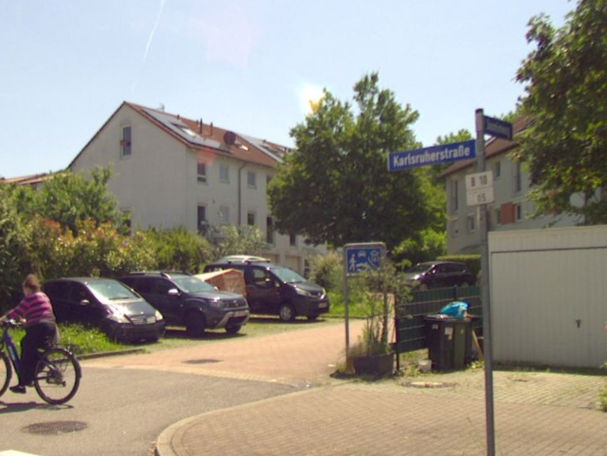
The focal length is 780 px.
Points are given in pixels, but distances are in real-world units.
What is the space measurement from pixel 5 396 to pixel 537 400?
22.6ft

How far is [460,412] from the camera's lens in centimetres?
908

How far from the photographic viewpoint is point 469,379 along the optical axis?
12.5 metres

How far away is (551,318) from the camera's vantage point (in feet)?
48.3

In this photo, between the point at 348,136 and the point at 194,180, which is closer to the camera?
the point at 348,136

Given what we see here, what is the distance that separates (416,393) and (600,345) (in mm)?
5089

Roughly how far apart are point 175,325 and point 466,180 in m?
35.8

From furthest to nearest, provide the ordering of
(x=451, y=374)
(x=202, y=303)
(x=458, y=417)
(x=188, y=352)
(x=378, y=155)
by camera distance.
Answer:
(x=378, y=155) → (x=202, y=303) → (x=188, y=352) → (x=451, y=374) → (x=458, y=417)

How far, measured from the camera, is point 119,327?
17.6 meters

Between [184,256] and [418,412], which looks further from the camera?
[184,256]

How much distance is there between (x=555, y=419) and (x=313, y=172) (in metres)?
35.2

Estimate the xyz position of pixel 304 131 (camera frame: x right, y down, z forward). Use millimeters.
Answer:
(-99, -5324, 45275)

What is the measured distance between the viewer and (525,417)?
872cm

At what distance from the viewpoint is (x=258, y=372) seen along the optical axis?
1279cm

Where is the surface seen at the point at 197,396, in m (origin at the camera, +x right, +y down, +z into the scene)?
(-1.46, 2.24, 10.51)

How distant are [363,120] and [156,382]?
34.4m

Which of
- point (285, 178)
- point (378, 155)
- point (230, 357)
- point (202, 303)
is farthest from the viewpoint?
point (285, 178)

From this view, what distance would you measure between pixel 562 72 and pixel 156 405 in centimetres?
598

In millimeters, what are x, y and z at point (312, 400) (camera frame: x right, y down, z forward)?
(103, 2142, 10044)

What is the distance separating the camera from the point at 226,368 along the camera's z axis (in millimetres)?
13225

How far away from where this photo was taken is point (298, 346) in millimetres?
17048

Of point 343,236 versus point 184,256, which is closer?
point 184,256

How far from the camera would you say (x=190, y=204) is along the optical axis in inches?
1908
